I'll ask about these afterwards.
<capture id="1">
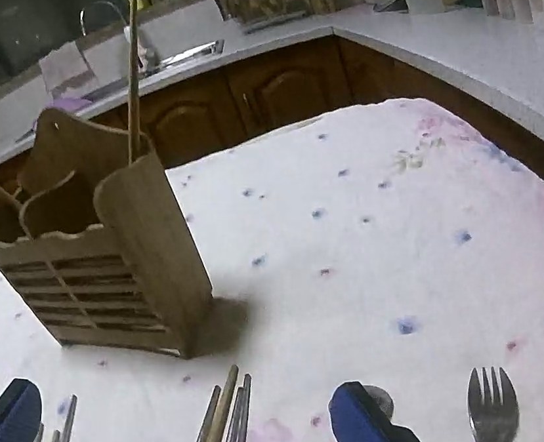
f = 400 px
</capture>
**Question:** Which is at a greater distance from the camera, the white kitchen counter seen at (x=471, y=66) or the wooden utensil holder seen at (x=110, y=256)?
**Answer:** The white kitchen counter

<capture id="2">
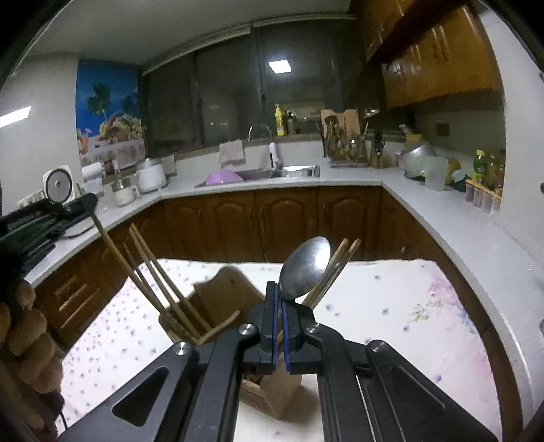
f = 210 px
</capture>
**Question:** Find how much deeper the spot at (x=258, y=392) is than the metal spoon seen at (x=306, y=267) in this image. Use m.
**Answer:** Approximately 0.04 metres

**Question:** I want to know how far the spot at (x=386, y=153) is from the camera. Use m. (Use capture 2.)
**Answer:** Approximately 1.36 metres

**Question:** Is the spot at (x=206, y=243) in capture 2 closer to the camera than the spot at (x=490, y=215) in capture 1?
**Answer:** No

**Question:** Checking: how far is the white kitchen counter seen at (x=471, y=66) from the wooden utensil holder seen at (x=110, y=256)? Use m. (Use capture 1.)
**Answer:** Approximately 0.51 metres

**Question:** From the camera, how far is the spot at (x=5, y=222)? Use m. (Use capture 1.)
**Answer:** Approximately 0.27 metres

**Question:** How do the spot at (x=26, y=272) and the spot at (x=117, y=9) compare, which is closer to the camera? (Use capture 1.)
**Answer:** The spot at (x=26, y=272)

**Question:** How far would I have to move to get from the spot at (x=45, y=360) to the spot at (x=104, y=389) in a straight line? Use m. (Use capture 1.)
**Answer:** Approximately 0.08 metres

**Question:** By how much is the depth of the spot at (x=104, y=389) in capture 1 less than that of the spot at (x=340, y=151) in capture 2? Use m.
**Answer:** 1.06 metres

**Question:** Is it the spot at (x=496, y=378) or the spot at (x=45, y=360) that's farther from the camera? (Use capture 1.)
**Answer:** The spot at (x=45, y=360)

